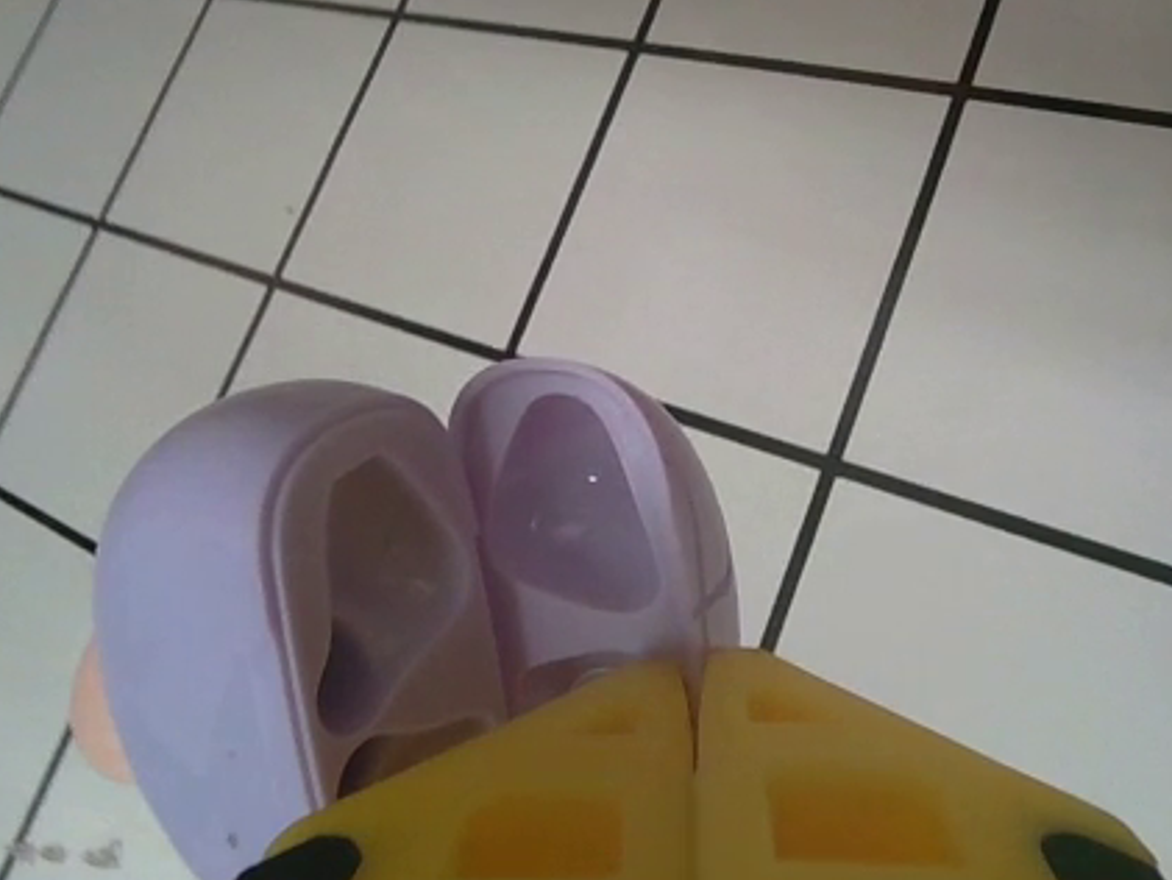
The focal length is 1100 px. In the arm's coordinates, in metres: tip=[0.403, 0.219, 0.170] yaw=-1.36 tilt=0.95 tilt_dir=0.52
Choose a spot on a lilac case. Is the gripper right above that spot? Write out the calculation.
Lilac case: pixel (341, 583)
Spot straight below the gripper: (992, 771)
Gap right in the picture ≈ -0.019 m
Gap up in the picture ≈ 0.009 m
Picture right, in the arm's axes = (cos(yaw), sin(yaw)) = (cos(-1.36), sin(-1.36)) = (0.209, -0.978)
Picture up, in the arm's axes = (-sin(yaw), cos(yaw)) = (0.978, 0.209)
Move = gap right × picture right + gap up × picture up = -0.019 × (0.209, -0.978) + 0.009 × (0.978, 0.209) = (0.005, 0.020) m
Goal = tip + move = (0.403, 0.219) + (0.005, 0.020) = (0.408, 0.239) m
Distance to move = √(0.005² + 0.020²) = 0.021 m
Lined up (within 0.02 m)? 0.021 ≥ 0.02, so no
